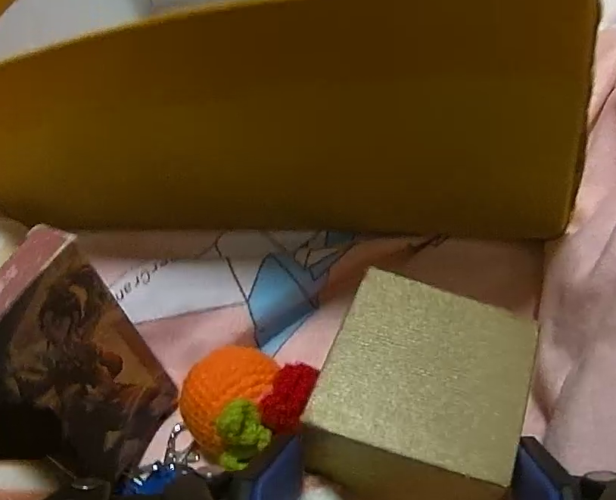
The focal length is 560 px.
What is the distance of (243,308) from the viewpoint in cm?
23.2

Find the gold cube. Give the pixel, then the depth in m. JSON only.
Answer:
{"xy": [425, 401], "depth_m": 0.130}

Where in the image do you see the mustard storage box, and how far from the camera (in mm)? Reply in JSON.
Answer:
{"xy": [282, 106], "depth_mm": 188}

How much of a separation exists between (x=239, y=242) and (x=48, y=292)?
10.4 cm

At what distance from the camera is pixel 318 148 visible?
20.3 cm

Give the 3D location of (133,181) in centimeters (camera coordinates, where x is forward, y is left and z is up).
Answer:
(24.5, 7.9, 3.1)

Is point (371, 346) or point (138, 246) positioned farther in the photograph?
point (138, 246)

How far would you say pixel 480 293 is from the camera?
212 mm

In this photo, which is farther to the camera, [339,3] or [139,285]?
[139,285]

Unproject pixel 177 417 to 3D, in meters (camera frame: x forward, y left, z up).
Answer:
(0.222, 0.056, -0.067)

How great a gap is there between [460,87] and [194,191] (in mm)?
125

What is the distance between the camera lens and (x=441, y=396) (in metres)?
0.13

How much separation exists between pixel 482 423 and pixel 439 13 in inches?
4.31

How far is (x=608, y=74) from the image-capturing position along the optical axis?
23.5cm

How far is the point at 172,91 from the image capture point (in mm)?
192

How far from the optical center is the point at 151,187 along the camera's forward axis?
0.805 feet

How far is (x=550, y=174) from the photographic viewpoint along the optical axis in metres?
0.18

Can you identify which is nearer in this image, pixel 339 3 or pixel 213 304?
pixel 339 3

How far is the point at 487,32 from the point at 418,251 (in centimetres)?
10.8
